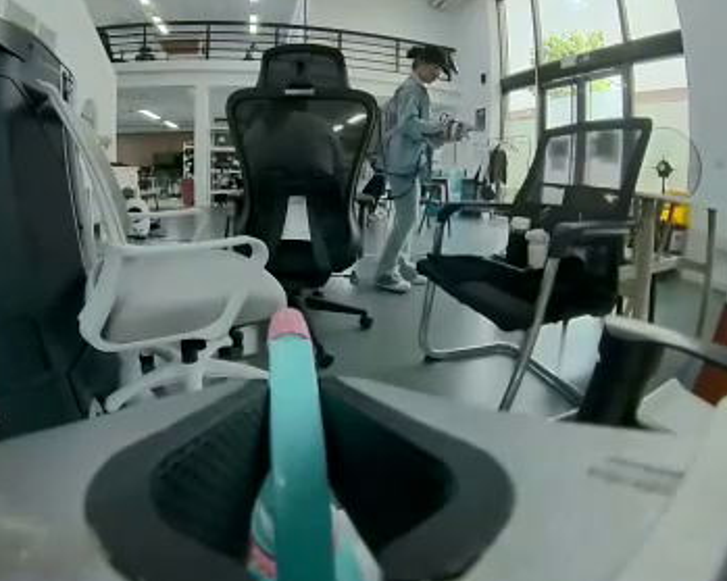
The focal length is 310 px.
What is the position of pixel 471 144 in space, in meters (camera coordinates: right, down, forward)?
(1.977, -2.426, 5.120)

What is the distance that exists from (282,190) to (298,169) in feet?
0.319

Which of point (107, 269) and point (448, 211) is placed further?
point (448, 211)

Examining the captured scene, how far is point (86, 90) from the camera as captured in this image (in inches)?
69.23

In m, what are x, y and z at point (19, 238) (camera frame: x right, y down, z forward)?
(-0.601, -0.058, 0.348)

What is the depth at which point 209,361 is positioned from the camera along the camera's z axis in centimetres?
92.5

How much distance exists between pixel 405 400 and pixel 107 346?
25.81 inches

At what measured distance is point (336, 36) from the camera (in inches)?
162.75

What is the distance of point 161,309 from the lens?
57.0cm

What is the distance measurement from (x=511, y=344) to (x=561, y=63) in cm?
442.0

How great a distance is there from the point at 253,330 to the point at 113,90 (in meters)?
3.552

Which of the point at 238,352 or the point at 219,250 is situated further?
the point at 238,352

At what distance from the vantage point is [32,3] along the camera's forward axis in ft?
2.458

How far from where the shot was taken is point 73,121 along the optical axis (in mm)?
352

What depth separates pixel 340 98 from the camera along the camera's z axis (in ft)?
2.975

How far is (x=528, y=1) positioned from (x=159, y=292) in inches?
241.50

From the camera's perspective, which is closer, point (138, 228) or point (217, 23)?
point (138, 228)

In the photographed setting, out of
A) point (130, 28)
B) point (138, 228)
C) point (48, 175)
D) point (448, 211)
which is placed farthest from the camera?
point (130, 28)

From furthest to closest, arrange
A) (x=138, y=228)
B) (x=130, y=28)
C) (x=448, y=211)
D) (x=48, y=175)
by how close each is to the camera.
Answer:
(x=130, y=28), (x=138, y=228), (x=448, y=211), (x=48, y=175)

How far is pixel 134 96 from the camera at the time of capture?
12.100ft

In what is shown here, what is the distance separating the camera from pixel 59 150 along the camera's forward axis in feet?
1.473

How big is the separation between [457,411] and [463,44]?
652.3 centimetres

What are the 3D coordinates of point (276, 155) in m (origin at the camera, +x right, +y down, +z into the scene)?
(-0.288, -0.458, 0.969)
